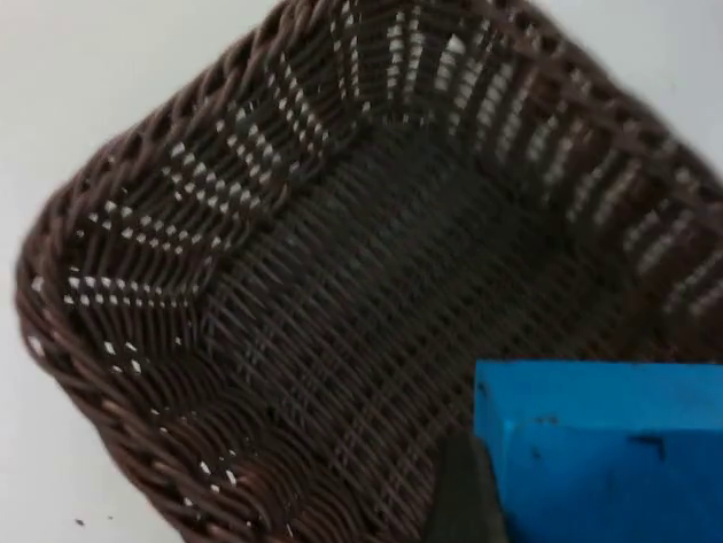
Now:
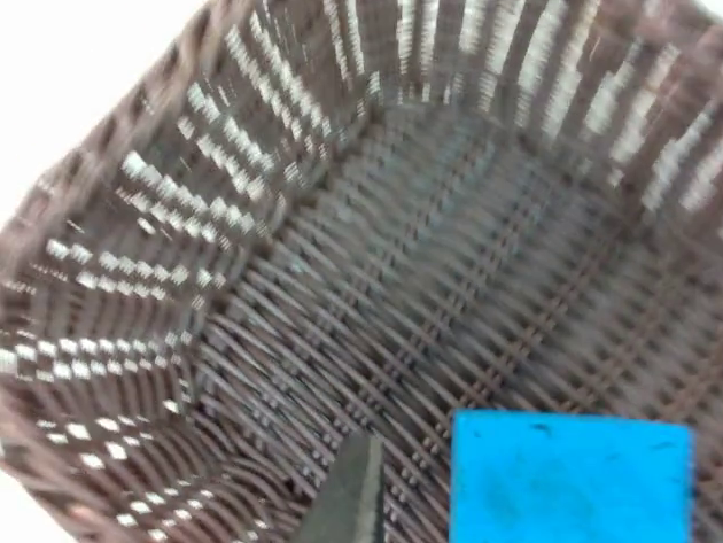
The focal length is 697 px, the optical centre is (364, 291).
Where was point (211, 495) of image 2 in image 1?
[210, 411]
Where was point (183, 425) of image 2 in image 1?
[187, 355]
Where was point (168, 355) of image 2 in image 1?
[180, 300]
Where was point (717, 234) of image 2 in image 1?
[618, 245]
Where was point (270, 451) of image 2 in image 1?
[256, 384]
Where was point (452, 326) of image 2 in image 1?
[412, 300]
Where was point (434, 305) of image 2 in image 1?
[399, 281]
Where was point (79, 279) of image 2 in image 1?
[122, 232]
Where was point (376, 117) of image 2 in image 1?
[365, 134]
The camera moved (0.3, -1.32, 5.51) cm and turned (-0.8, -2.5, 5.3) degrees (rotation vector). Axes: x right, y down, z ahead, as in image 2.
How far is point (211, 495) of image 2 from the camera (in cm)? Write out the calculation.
Same point in image 1: (210, 411)
Lens distortion: small
Without the rotation = (210, 411) rotated by (0.8, 2.5, -5.3) degrees = (253, 412)
Parallax in y = 412 − 495 = -83 px
Pixels from centre = 412 − 291 = 121 px
Depth = (focal length × move down − pixels from centre × move ahead) / parallax = (697 × (-1.32) − 121 × 5.51) / (-83) = (-920.04 − 666.71) / (-83) = -1586.75 / (-83) = 19.1 cm
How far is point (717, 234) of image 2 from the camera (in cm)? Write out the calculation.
Same point in image 1: (618, 245)
Lens distortion: small
Without the rotation = (618, 245) rotated by (0.8, 2.5, -5.3) degrees = (647, 209)
Parallax in x = 647 − 717 = -70 px
Pixels from centre = 647 − 364 = 283 px
Depth = (focal length × move right − pixels from centre × move ahead) / parallax = (697 × 0.3 − 283 × 5.51) / (-70) = (209.1 − 1559.33) / (-70) = -1350.23 / (-70) = 19.3 cm
